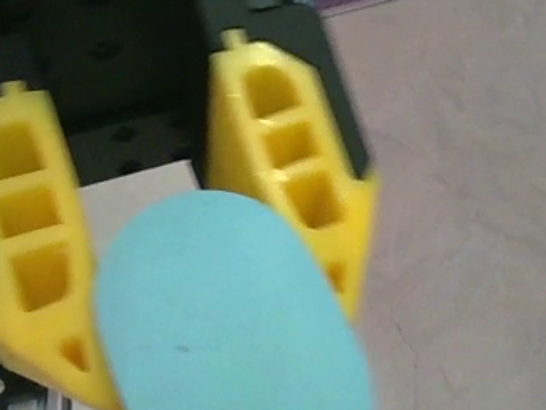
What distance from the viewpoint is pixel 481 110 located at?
0.55m

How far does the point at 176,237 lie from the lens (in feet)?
0.38

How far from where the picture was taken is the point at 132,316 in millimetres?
110

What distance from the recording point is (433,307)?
0.44 metres

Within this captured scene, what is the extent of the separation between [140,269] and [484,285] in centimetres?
37.5

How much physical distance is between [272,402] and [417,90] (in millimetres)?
505

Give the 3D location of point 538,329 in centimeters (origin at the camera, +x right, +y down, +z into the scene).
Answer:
(16.9, 8.0, 42.1)

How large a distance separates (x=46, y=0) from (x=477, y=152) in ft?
1.44

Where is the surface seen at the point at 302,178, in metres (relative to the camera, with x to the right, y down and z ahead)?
(0.006, -0.005, 0.132)

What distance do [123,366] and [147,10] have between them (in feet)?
0.26

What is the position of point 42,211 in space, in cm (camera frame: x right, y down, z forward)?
(-4.3, 0.1, 12.2)

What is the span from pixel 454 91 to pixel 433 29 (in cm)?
8.6

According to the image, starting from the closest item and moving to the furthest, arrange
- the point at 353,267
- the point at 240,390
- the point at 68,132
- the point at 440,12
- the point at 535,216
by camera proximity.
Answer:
1. the point at 240,390
2. the point at 353,267
3. the point at 68,132
4. the point at 535,216
5. the point at 440,12

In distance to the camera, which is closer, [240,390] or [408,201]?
[240,390]

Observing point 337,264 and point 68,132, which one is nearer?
point 337,264

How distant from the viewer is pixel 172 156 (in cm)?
18.8

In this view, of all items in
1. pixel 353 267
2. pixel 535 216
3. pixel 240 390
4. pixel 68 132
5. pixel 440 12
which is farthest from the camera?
pixel 440 12

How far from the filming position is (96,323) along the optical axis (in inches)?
4.53

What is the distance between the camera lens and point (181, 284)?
11.2 centimetres

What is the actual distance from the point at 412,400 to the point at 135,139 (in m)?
0.29

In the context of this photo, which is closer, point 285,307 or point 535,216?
point 285,307

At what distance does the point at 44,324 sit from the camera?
113 mm

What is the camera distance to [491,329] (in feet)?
1.40
